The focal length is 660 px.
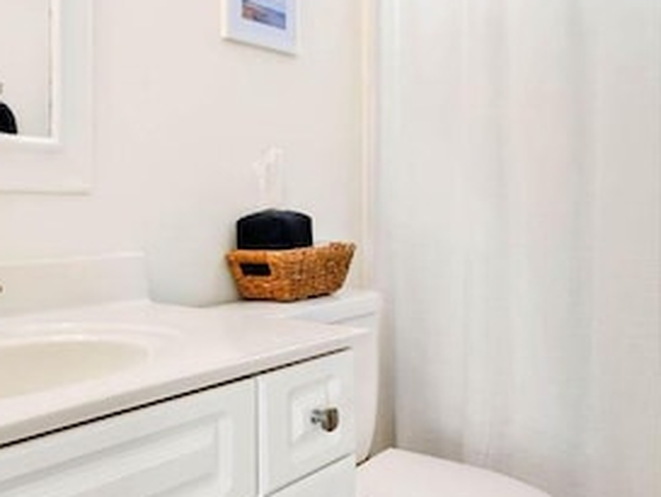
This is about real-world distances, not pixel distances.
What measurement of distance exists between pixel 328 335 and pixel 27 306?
508mm

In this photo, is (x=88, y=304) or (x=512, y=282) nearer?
(x=88, y=304)

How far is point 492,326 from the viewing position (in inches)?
66.7

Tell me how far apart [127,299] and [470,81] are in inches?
39.9

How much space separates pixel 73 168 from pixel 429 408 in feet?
3.67

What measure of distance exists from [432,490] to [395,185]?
793 mm

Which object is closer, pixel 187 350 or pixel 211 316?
pixel 187 350

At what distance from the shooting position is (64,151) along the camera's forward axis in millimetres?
1144

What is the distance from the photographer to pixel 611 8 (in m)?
1.51

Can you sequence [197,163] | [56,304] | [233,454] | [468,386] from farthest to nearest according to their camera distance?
1. [468,386]
2. [197,163]
3. [56,304]
4. [233,454]

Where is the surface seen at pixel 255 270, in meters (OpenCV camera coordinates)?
(-0.17, 0.04, 1.43)

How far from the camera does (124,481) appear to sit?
2.23ft

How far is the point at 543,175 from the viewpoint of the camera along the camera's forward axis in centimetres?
161

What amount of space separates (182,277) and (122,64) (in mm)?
457

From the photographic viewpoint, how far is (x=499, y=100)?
5.46 feet

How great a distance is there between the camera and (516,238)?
1.64m

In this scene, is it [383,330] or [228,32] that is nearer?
[228,32]

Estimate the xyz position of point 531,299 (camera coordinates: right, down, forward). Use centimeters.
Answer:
(47, 12, 164)

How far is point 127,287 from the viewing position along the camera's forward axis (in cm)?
123

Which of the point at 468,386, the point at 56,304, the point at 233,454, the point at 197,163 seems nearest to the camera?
the point at 233,454

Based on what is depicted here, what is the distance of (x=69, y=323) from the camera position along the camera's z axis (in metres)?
1.03

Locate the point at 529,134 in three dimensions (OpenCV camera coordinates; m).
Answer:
(0.47, -0.28, 1.62)

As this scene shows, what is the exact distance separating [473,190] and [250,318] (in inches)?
31.1
